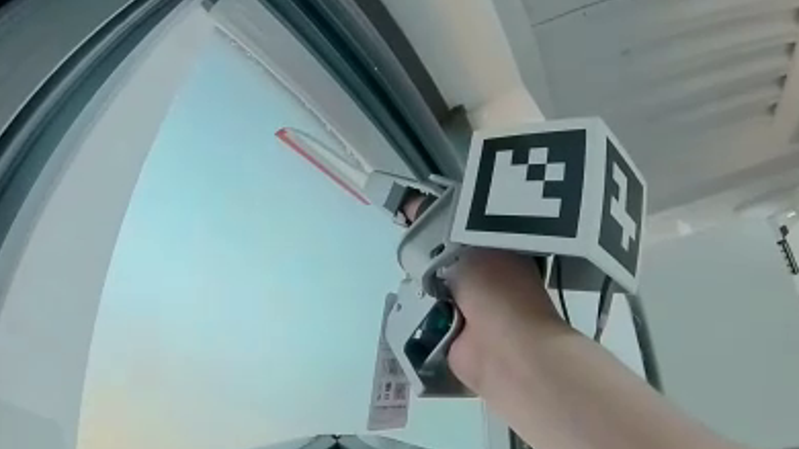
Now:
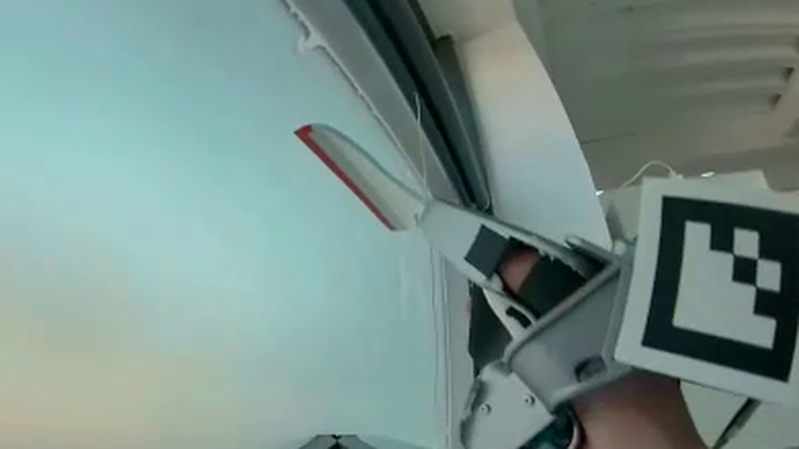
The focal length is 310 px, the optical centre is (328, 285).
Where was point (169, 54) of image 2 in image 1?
[284, 243]
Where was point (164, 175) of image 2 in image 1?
[300, 351]
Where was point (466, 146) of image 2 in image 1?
hidden
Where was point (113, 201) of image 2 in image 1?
[276, 383]
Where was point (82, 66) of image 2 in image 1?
[236, 278]
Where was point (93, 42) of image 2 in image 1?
[236, 252]
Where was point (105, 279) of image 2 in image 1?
[280, 439]
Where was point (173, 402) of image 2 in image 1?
out of view
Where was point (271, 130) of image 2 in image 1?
[353, 279]
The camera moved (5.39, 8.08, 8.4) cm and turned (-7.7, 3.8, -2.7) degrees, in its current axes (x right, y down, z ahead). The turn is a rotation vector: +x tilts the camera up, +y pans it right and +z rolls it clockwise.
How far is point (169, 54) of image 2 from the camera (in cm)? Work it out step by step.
In image 1: (284, 243)
Lens distortion: too large to triangulate
Depth ≈ 16.3 cm
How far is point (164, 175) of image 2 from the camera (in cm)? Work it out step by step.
In image 1: (300, 351)
Lens distortion: too large to triangulate
Depth ≈ 16.0 cm
